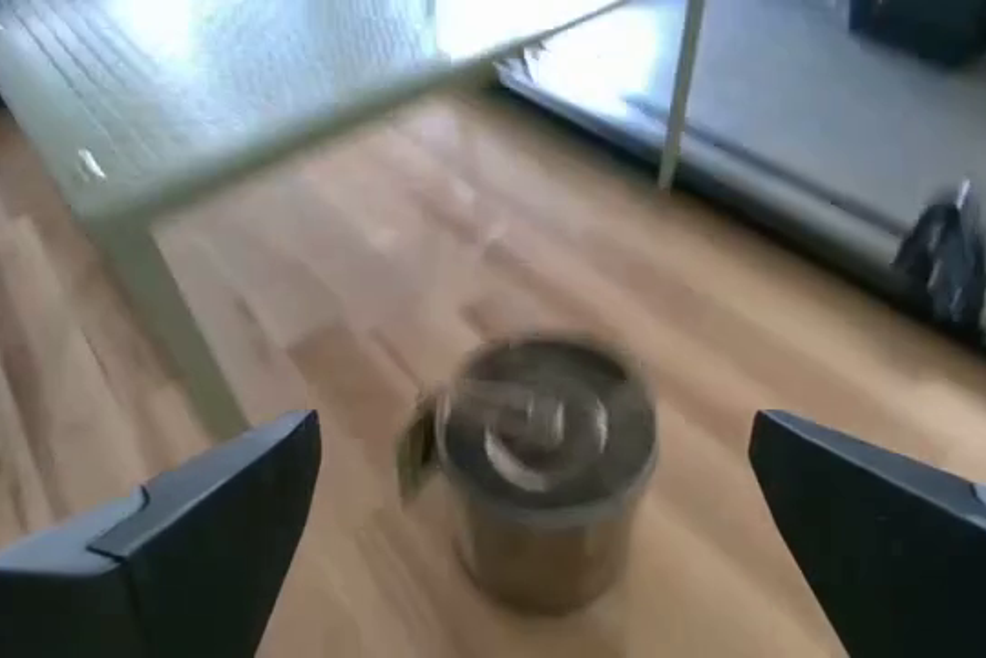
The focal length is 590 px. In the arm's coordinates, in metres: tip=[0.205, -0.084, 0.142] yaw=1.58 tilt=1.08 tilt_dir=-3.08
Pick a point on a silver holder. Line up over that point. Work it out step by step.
Silver holder: at (534, 465)
Spot straight below the gripper: (558, 650)
Gap right in the picture ≈ -0.005 m
Gap up in the picture ≈ 0.033 m
Picture right, in the arm's axes = (cos(yaw), sin(yaw)) = (cos(1.58), sin(1.58)) = (-0.009, 1.000)
Picture up, in the arm's axes = (-sin(yaw), cos(yaw)) = (-1.000, -0.009)
Move = gap right × picture right + gap up × picture up = -0.005 × (-0.009, 1.000) + 0.033 × (-1.000, -0.009) = (-0.033, -0.005) m
Target = tip + move = (0.205, -0.084) + (-0.033, -0.005) = (0.172, -0.089) m
Distance to move = √((-0.033)² + (-0.005)²) = 0.033 m
Lined up already (within 0.02 m)? 0.033 ≥ 0.02, so no
